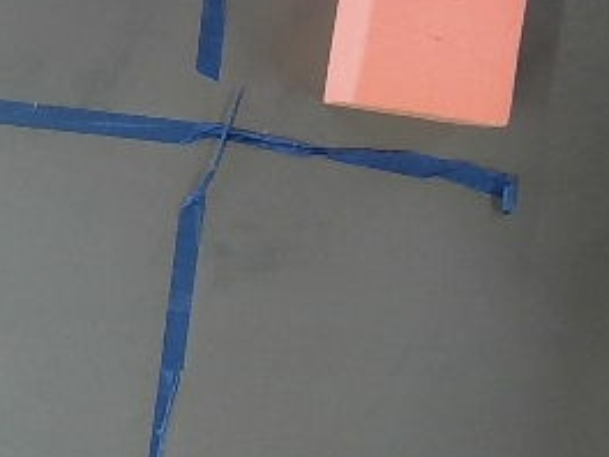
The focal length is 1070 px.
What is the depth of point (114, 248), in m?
0.456
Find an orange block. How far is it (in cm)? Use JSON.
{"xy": [430, 10], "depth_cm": 38.6}
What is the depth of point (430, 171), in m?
0.454
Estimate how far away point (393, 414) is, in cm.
46.7
